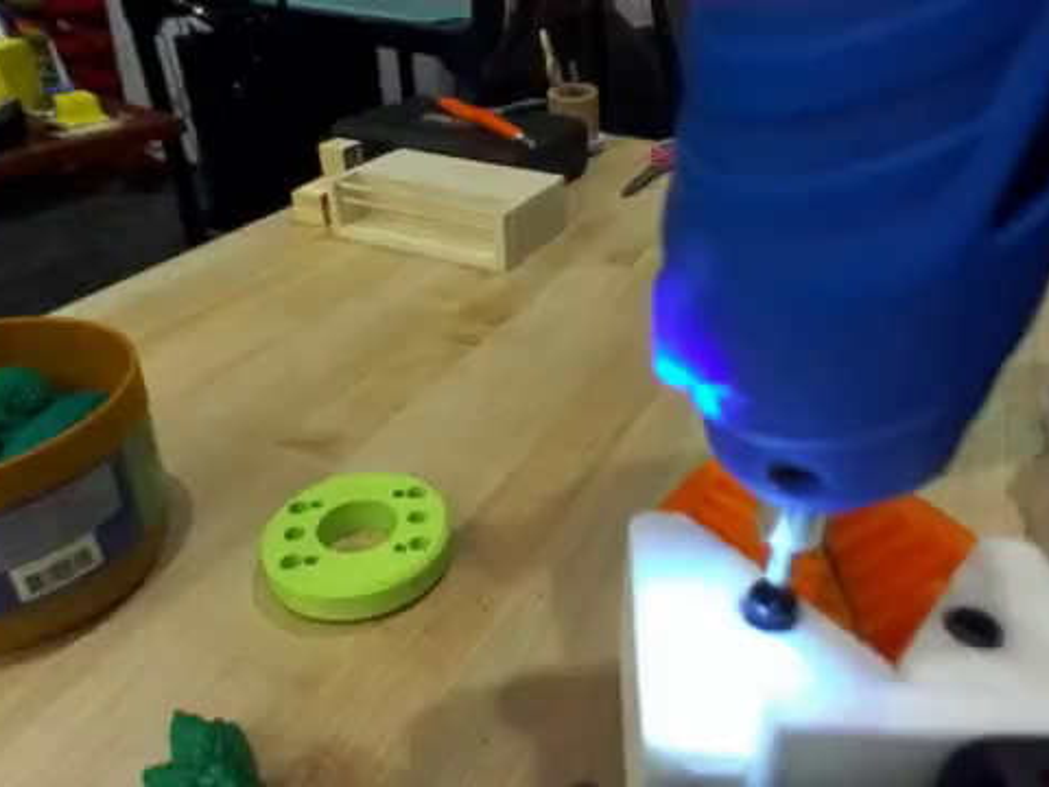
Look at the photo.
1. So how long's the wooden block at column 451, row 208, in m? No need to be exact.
I'd put the wooden block at column 451, row 208 at 0.22 meters.
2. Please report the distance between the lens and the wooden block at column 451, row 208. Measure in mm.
Looks like 691 millimeters.
